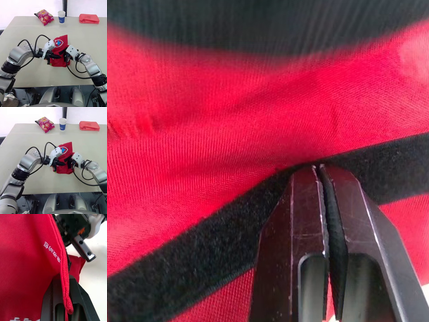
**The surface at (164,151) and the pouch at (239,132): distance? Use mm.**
24 mm

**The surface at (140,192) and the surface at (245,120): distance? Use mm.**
41 mm

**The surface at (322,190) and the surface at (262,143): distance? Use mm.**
27 mm

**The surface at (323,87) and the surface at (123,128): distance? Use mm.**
66 mm

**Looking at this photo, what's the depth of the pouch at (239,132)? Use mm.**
89 mm

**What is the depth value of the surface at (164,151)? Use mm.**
88 mm

